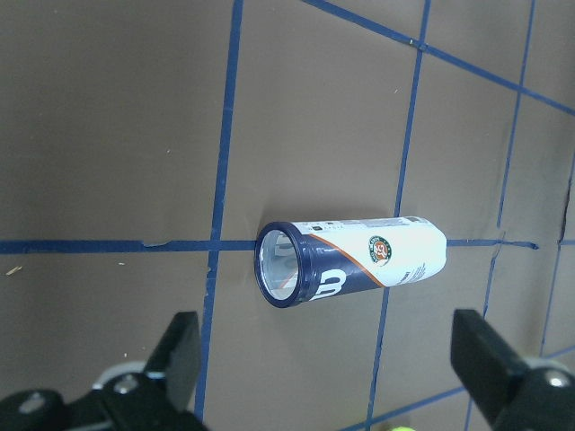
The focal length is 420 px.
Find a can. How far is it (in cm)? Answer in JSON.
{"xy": [308, 260], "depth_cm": 35.2}
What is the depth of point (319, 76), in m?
0.421
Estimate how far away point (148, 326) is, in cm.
35.5
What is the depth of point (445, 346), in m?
0.623
